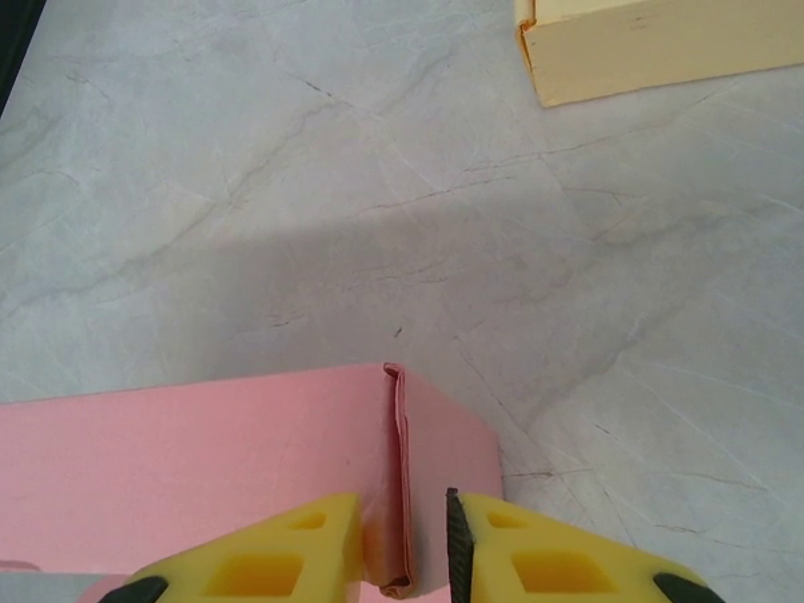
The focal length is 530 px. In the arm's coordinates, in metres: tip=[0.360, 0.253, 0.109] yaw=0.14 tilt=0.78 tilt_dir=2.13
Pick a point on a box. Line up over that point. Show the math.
Box: pixel (179, 455)
Where the gripper would land: (408, 520)
Offset right in the image ~ -0.052 m
Offset up in the image ~ 0.012 m
Image right, in the arm's axes = (cos(yaw), sin(yaw)) = (cos(0.14), sin(0.14)) = (0.990, 0.140)
Image up, in the arm's axes = (-sin(yaw), cos(yaw)) = (-0.140, 0.990)
Move = offset right * image right + offset up * image up = -0.052 * (0.990, 0.140) + 0.012 * (-0.140, 0.990) = (-0.053, 0.005) m
Goal = tip + move = (0.360, 0.253) + (-0.053, 0.005) = (0.307, 0.258) m
Length of the move = sqrt((-0.053)**2 + 0.005**2) = 0.053 m
Lined up before moving (within 0.02 m)? 0.053 >= 0.02, so no
